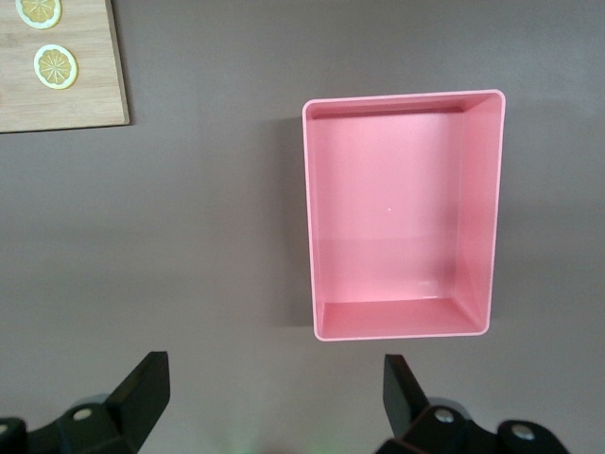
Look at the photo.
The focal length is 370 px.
camera range to pixel (341,147) (inches): 21.3
camera range to pixel (111,220) (inches): 22.8
camera range to pixel (69,37) (inches): 19.9
camera range to pixel (302,76) (inches): 20.6
camera range to pixel (389,101) (inches): 18.1
camera range to pixel (126,31) (inches): 20.3
